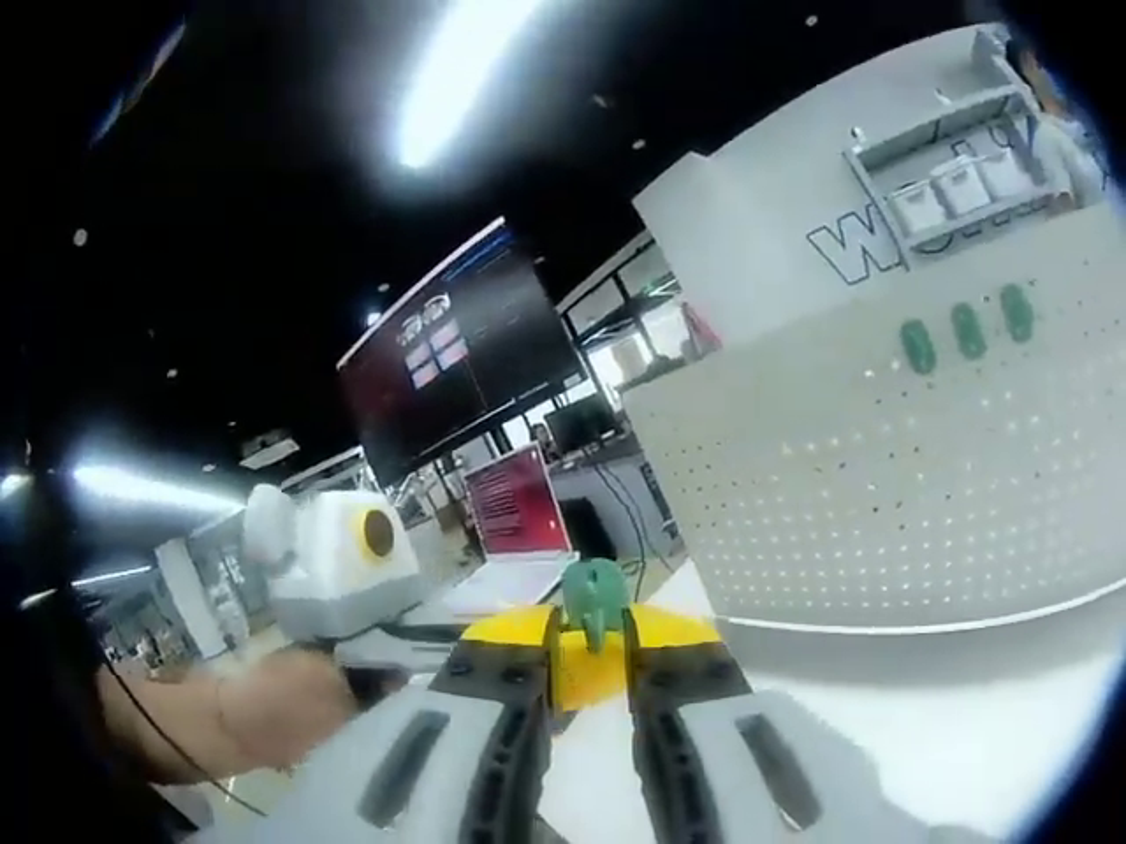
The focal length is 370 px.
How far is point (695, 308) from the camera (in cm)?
276.6
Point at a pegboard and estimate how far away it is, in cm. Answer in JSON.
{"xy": [854, 493], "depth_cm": 28.4}
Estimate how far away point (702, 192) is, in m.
2.35
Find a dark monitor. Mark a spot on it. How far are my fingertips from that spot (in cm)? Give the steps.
Where the fingertips would meet: at (616, 584), depth: about 12.8 cm
Dark monitor: at (576, 426), depth: about 325.2 cm
Ahead = object depth - fingertip depth = 325.2 - 12.8 = 312.4 cm
Right of the fingertips: about -9.1 cm
Down from the fingertips: about -10.5 cm
Straight-line distance = sqrt(ahead^2 + right^2 + down^2) = sqrt(312.4^2 + (-9.1)^2 + (-10.5)^2) = 312.7 cm
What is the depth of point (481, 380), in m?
0.68
